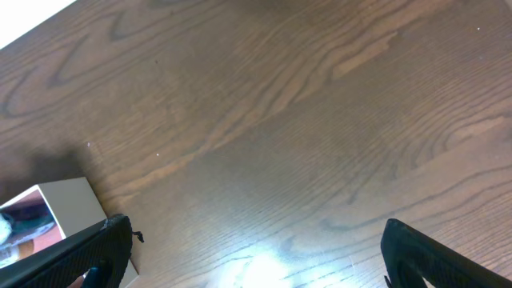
Query: In image terms, is the box at 68,196 left of the end effector?
Result: yes
Query: Along the direction of approach, how far does the box at 68,196 lie ahead of the tips (millimeters)? No need to be exact.
Result: roughly 241 mm
